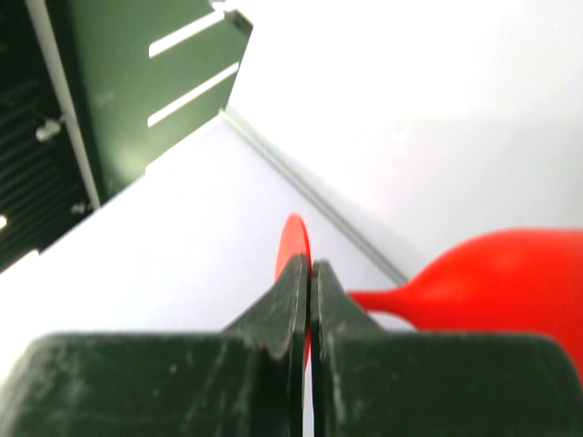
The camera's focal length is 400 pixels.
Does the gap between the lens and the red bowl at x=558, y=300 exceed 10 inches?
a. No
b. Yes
a

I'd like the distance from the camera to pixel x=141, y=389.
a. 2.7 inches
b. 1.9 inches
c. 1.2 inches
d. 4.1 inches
c

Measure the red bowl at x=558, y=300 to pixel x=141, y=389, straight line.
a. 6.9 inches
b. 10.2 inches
a

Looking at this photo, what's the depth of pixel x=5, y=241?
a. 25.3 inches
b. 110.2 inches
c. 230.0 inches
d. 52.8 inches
b

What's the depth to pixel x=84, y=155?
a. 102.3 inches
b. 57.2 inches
a

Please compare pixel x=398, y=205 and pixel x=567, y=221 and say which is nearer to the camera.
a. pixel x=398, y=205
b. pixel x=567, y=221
b

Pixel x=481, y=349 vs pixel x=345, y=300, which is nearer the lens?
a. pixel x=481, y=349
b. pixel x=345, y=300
a

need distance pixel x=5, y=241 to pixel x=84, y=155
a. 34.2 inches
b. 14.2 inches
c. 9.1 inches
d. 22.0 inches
a

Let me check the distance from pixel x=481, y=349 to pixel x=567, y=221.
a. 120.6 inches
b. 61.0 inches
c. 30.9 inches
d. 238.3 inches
c

